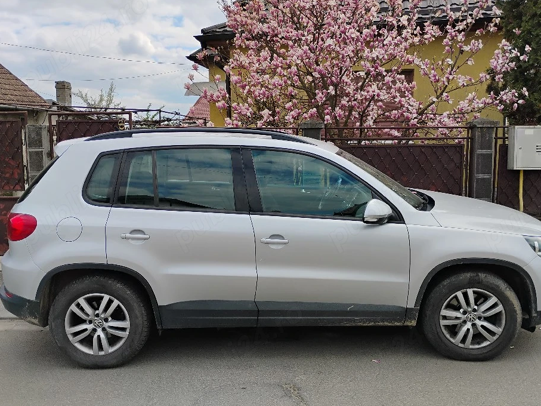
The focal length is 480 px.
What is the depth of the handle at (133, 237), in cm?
326.2
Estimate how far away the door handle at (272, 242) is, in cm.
328.6
